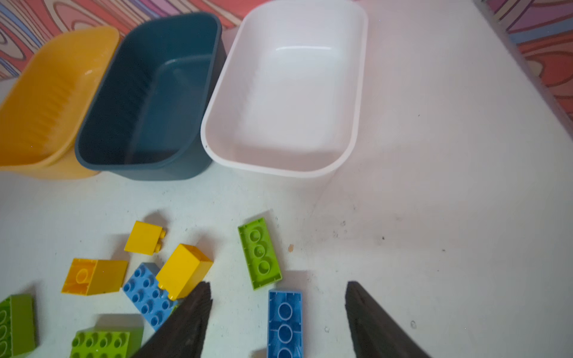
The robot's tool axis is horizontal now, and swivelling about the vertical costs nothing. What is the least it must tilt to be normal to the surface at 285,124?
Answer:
around 89 degrees
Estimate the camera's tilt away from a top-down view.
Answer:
around 23 degrees
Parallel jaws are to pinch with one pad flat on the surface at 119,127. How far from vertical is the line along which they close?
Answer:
around 86 degrees
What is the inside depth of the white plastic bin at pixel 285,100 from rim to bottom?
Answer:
around 6 centimetres
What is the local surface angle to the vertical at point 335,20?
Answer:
around 10 degrees
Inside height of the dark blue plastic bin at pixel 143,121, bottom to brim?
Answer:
around 6 centimetres
